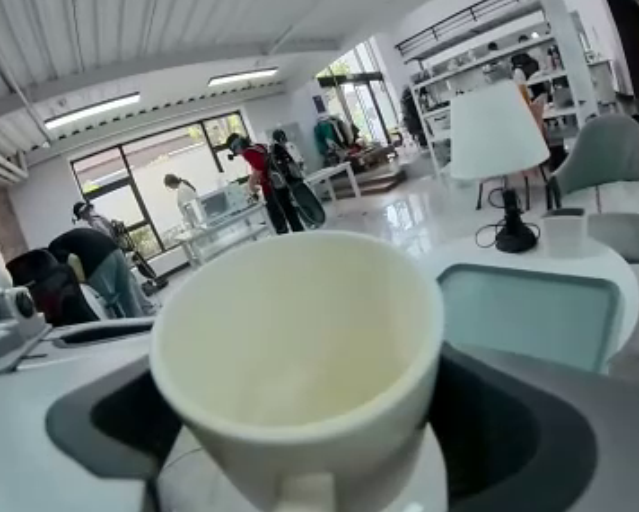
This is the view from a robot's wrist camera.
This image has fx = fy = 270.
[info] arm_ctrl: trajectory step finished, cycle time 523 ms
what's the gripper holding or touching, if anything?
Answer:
a cream-colored cup
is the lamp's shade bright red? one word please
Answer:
no
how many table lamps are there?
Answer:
there is one table lamp.
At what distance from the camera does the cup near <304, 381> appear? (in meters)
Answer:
0.13 m
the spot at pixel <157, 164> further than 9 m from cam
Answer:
no
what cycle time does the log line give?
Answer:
the log gives a cycle time of 523 ms.
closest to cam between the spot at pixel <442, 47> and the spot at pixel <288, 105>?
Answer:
the spot at pixel <442, 47>
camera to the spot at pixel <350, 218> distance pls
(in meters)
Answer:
3.65 m
